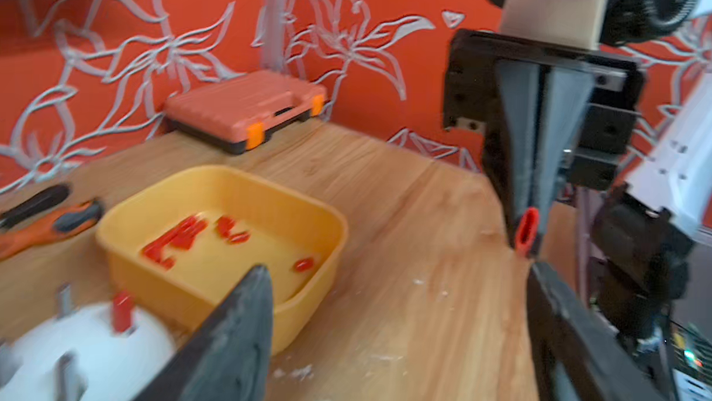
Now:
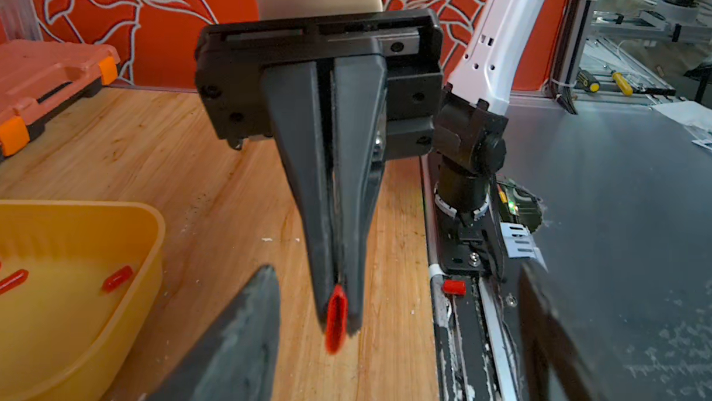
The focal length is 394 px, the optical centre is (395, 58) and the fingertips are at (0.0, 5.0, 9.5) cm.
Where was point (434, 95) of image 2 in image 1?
[622, 148]
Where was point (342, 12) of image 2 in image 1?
[561, 42]
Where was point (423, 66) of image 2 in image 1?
[620, 103]
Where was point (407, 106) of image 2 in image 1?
[597, 137]
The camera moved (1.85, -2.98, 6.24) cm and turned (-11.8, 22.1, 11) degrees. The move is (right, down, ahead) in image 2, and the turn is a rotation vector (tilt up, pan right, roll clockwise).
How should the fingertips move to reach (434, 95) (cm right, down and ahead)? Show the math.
Same point in image 1: (622, 148)
Lens distortion: small, but non-square pixels can throw off triangulation
Depth by eye ≈ 17.6 cm
Right of the camera = (x - centre x) × depth / focal length = (434 - 395) × 17.6 / 394 = 1.7 cm
Down from the camera = (y - centre y) × depth / focal length = (95 - 58) × 17.6 / 394 = 1.7 cm
From the fingertips = (right, down, depth) - fingertips = (1.7, 1.7, 17.6) - (0.0, 5.0, 9.5) = (1.7, -3.3, 8.1) cm
If I closed now, would that point be between the fingertips? no
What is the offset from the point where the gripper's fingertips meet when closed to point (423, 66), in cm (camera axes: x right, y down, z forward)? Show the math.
Same point in image 1: (620, 103)
Lens distortion: small, but non-square pixels can throw off triangulation
Depth by eye ≈ 17.3 cm
Right of the camera = (x - centre x) × depth / focal length = (423 - 395) × 17.3 / 394 = 1.2 cm
Down from the camera = (y - centre y) × depth / focal length = (66 - 58) × 17.3 / 394 = 0.4 cm
From the fingertips = (right, down, depth) - fingertips = (1.2, 0.4, 17.3) - (0.0, 5.0, 9.5) = (1.2, -4.6, 7.8) cm
If I closed now, would that point be between the fingertips? no
